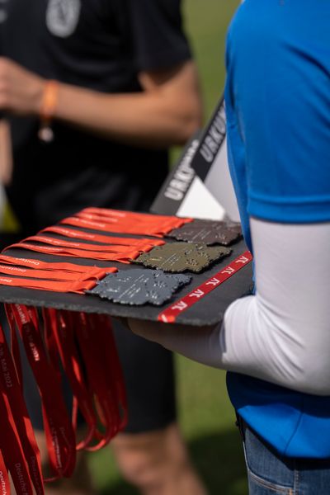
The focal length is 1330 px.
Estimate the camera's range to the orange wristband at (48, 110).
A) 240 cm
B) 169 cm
B
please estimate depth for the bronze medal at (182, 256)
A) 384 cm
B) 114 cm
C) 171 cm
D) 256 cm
B
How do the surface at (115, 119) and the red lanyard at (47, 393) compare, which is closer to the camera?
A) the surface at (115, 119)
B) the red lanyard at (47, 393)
B
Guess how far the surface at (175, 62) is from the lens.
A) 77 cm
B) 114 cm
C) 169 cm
C
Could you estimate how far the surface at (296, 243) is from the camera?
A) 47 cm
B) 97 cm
B
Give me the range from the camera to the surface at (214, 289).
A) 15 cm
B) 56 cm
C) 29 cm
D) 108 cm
D
